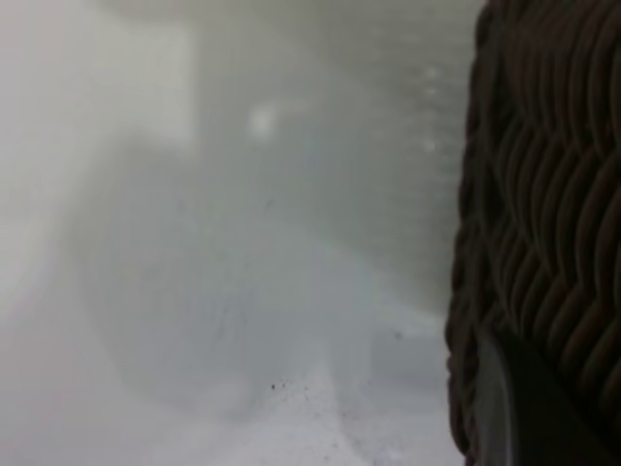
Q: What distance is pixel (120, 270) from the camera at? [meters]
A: Roughly 0.188 meters.
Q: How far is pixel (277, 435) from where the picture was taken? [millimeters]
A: Roughly 216 millimeters.
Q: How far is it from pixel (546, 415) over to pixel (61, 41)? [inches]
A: Roughly 6.0 inches.
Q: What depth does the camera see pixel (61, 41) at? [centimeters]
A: Roughly 16.7 centimeters.
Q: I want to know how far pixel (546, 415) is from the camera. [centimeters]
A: Roughly 9.5 centimeters.
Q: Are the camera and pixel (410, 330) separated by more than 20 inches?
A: No.
